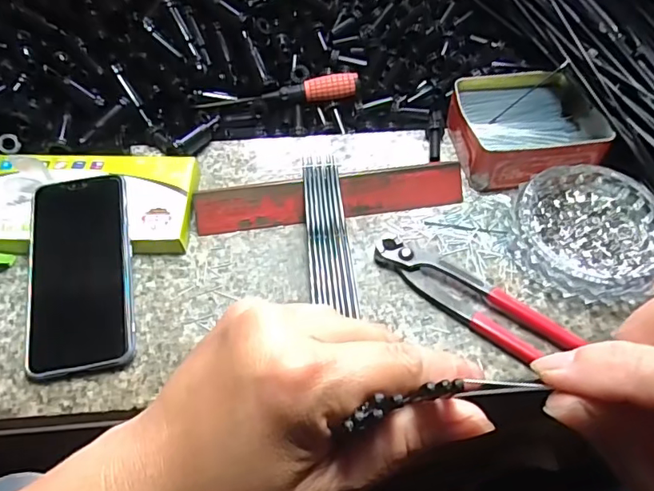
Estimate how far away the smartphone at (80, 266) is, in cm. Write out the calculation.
Opposite edges: (78, 179), (76, 374)
Physical span across the view ≈ 14.8 cm
Apparent span = sqrt((78 - 76)^2 + (374 - 179)^2) = 195 px
Focal length ≈ 520 px
Distance from the camera = focal length * physical span / apparent span = 520 * 14.8 / 195 = 39.5 cm
